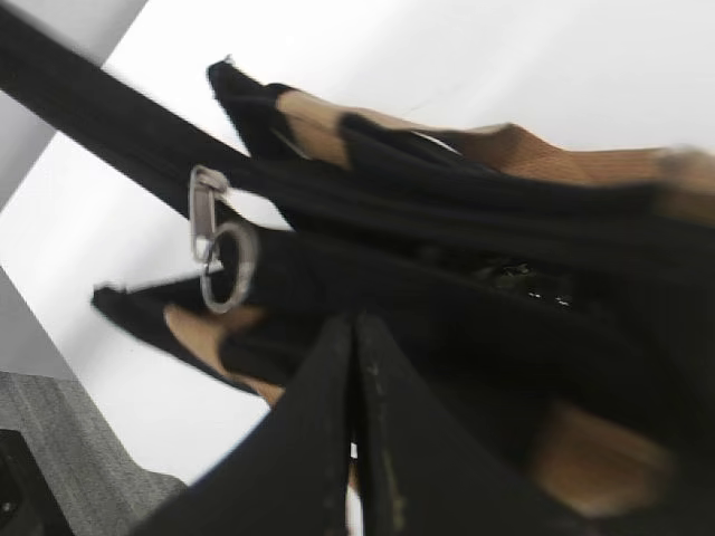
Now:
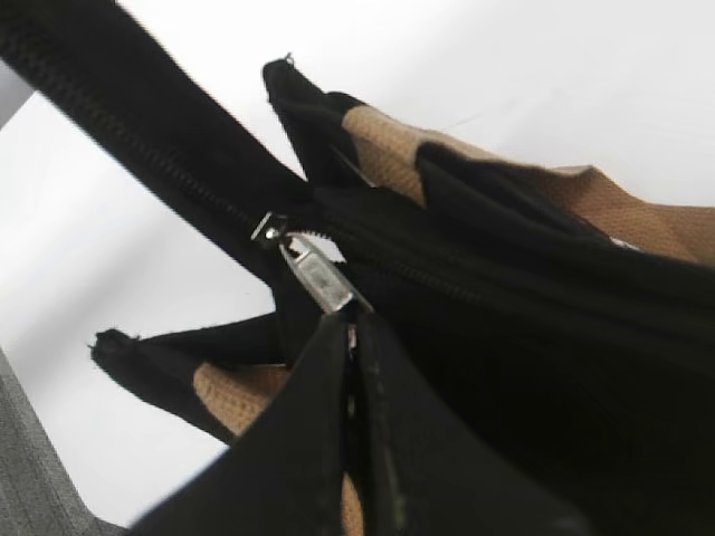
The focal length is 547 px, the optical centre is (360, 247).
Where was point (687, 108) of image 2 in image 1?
[595, 70]
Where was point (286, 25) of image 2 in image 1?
[267, 42]
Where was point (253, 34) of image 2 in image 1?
[240, 53]
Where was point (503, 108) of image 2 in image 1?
[448, 90]
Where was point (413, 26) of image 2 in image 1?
[371, 29]
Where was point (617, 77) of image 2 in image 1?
[537, 51]
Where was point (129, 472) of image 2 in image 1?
[170, 434]
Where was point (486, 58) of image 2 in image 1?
[432, 49]
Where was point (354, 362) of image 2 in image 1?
on the gripper
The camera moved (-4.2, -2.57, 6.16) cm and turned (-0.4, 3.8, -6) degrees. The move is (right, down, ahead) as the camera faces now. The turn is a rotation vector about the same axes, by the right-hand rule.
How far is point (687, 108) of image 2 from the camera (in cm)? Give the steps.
In image 1: (595, 70)
Lens distortion: small
With the camera's turn undone = (595, 70) rotated by (0.4, -3.8, 6) degrees = (570, 94)
Parallax in x = 570 - 687 = -117 px
Pixels from centre = 570 - 360 = 210 px
Depth = (focal length * move right - pixels from centre * move ahead) / parallax = (547 * (-4.2) - 210 * 6.16) / (-117) = (-2297.4 - 1293.6) / (-117) = -3591 / (-117) = 30.7 cm
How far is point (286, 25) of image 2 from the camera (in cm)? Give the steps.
In image 1: (267, 42)
Lens distortion: small
With the camera's turn undone = (267, 42) rotated by (0.4, -3.8, 6) degrees = (252, 24)
Parallax in x = 252 - 286 = -34 px
Pixels from centre = 252 - 360 = -108 px
Depth = (focal length * move right - pixels from centre * move ahead) / parallax = (547 * (-4.2) - (-108) * 6.16) / (-34) = (-2297.4 - (-665.28)) / (-34) = -1632.12 / (-34) = 48.0 cm
